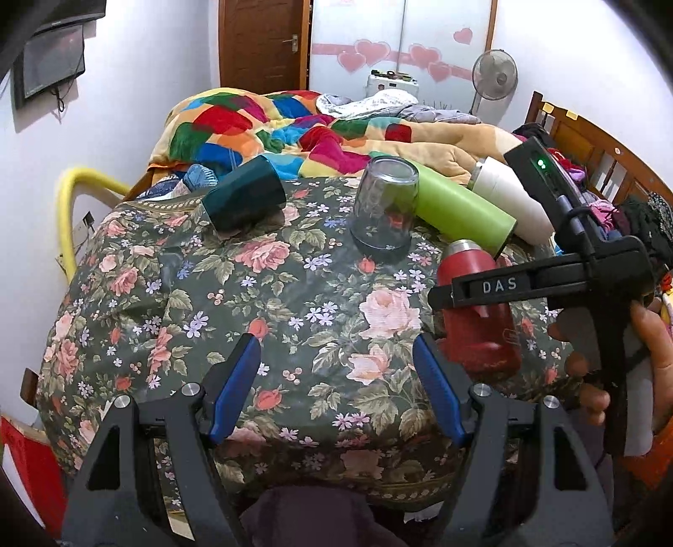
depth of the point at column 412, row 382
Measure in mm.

The camera is 186mm from the point at column 412, row 382.

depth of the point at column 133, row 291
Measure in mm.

The camera is 265mm from the point at column 133, row 291.

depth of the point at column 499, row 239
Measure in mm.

The camera is 229mm from the point at column 499, row 239.

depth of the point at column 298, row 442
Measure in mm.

The camera is 160mm from the point at column 298, row 442.

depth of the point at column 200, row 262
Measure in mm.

The camera is 257mm from the point at column 200, row 262.

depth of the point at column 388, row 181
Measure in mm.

The camera is 228mm from the point at column 388, row 181.

